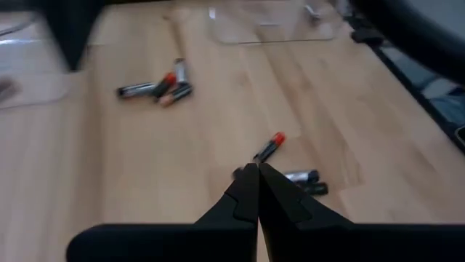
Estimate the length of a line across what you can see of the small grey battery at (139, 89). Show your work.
Real size ≈ 4.8 cm
Edges: (117, 93), (154, 87)
Size in pixels = √((154 - 117)² + (93 - 87)²) = 37 px
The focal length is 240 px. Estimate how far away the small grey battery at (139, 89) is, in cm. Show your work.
Depth = focal length · real size / size in pixels = 240 · 4.8 / 37 = 31.1 cm
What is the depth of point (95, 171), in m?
0.260
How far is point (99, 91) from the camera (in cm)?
32.2
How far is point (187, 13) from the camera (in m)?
0.436
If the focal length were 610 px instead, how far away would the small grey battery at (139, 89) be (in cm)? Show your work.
Depth = focal length · real size / size in pixels = 610 · 4.8 / 37 = 79.1 cm
